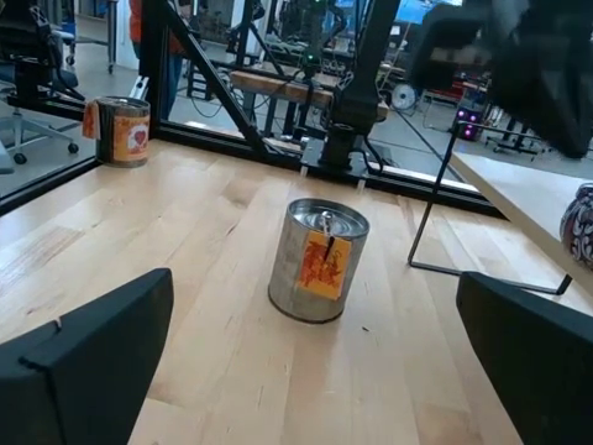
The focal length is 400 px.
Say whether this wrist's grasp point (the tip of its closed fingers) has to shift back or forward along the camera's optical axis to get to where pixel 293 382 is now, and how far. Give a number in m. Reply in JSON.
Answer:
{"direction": "forward", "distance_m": 0.187}

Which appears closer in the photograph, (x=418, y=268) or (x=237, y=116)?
(x=418, y=268)

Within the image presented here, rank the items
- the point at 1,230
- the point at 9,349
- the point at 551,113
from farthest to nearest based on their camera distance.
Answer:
the point at 1,230 > the point at 551,113 > the point at 9,349

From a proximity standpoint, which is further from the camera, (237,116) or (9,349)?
(237,116)

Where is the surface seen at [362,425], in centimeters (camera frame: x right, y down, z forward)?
(4.5, 13.9, 27.6)

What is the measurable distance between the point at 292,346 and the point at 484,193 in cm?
20.1

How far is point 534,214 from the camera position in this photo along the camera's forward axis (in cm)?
27.9

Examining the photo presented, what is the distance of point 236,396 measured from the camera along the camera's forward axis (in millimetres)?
274

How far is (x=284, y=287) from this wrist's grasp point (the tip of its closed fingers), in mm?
256

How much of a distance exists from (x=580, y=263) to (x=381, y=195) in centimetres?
47.8

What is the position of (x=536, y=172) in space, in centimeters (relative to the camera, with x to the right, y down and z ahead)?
(24.7, -5.2, 42.1)

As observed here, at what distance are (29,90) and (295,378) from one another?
2.584 feet

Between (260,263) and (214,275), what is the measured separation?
5.7 cm

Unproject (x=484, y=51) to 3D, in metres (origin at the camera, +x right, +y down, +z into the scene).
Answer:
(0.135, -0.122, 0.290)

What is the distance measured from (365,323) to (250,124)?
474mm

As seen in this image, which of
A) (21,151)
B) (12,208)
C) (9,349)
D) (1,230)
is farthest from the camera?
(21,151)

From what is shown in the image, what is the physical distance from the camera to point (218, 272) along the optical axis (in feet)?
1.32

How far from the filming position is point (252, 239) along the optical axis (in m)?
0.48

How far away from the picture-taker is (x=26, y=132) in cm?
263.6

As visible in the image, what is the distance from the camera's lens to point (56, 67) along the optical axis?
75.5 cm

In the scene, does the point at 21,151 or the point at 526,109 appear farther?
the point at 21,151

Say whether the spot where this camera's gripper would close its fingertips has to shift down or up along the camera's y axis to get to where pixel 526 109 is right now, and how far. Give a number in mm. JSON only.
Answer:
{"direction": "up", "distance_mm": 95}

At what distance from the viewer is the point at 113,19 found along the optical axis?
343.4cm

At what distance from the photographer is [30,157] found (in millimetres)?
2393

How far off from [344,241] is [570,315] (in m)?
0.25

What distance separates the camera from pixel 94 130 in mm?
568

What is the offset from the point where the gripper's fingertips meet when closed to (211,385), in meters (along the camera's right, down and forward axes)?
(-0.066, 0.095, 0.168)
